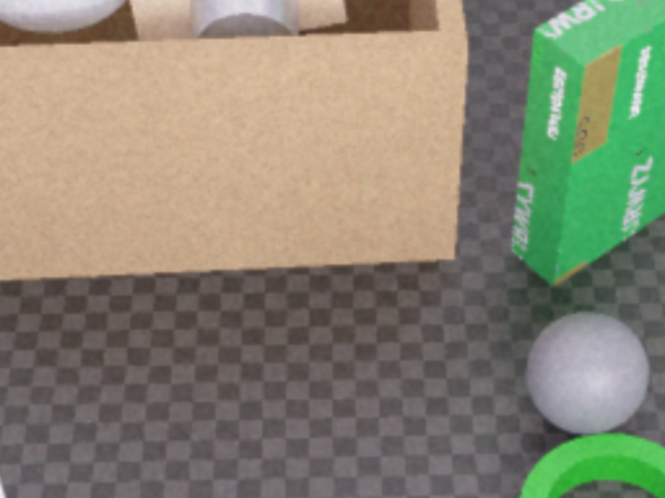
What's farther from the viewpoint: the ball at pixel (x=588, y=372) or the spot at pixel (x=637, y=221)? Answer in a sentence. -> Between the spot at pixel (x=637, y=221) and the ball at pixel (x=588, y=372), the one that lies farther from the camera is the spot at pixel (x=637, y=221).
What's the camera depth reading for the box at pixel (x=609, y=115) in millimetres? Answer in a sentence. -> The depth at the box at pixel (x=609, y=115) is 855 mm.
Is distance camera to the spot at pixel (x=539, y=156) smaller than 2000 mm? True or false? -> True
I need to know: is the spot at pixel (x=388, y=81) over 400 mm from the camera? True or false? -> True
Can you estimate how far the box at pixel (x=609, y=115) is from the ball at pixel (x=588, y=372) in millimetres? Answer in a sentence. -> The distance from the ball at pixel (x=588, y=372) to the box at pixel (x=609, y=115) is 141 mm.
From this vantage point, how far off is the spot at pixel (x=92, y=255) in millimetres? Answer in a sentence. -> The spot at pixel (x=92, y=255) lies at roughly 941 mm from the camera.
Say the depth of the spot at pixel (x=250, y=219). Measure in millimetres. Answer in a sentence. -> The picture puts the spot at pixel (x=250, y=219) at a depth of 923 mm.
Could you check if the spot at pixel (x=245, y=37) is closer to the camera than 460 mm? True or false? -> False
